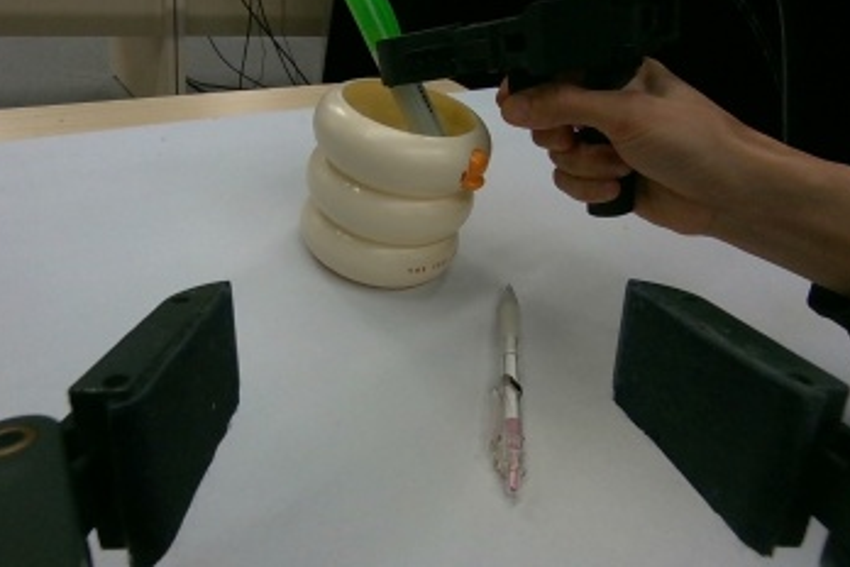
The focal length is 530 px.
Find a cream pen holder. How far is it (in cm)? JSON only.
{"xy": [394, 179], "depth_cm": 27.1}
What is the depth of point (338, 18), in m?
1.59
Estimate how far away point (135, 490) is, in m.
0.06
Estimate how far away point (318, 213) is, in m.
0.31
